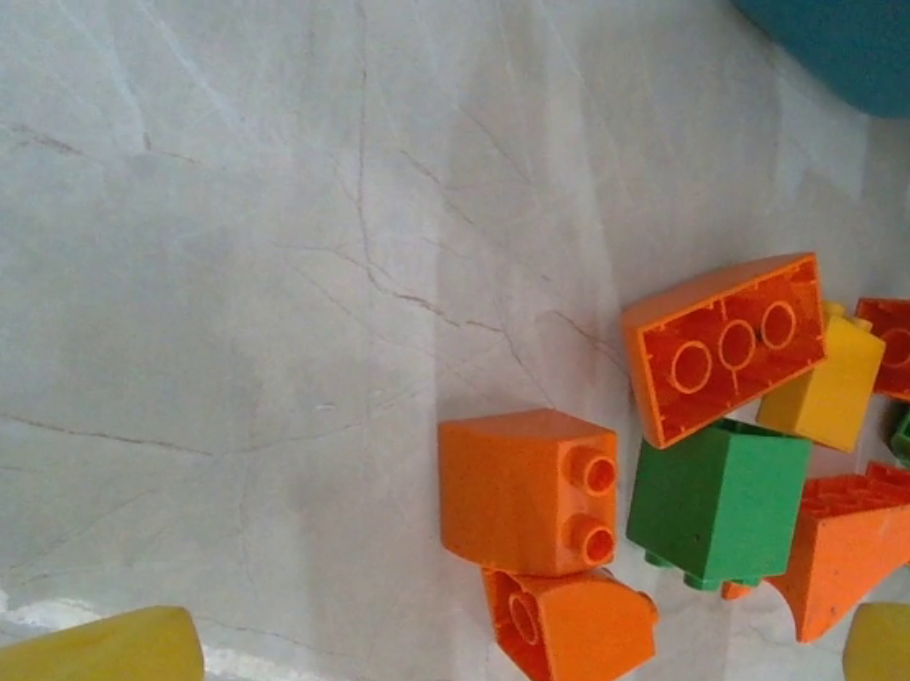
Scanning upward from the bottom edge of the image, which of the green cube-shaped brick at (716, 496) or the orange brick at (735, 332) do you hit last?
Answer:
the orange brick
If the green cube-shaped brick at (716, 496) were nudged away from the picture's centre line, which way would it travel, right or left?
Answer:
right
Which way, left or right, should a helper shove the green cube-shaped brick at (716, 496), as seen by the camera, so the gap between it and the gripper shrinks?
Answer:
left
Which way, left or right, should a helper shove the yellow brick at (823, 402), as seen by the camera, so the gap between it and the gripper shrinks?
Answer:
left
